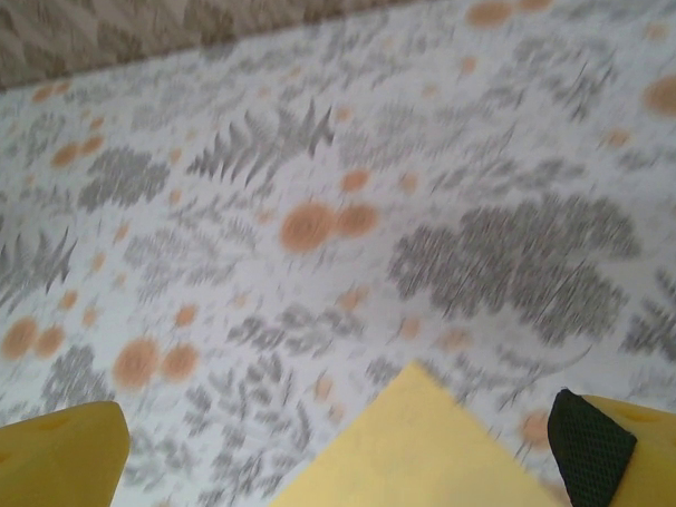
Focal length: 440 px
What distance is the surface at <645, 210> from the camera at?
0.274 m.
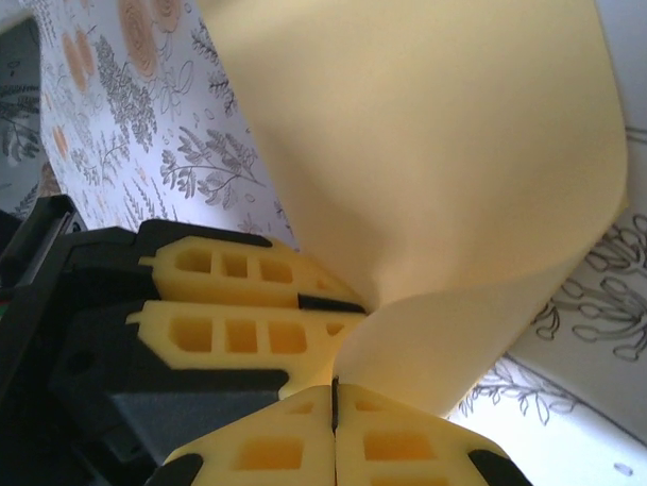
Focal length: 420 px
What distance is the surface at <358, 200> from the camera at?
0.111 m.
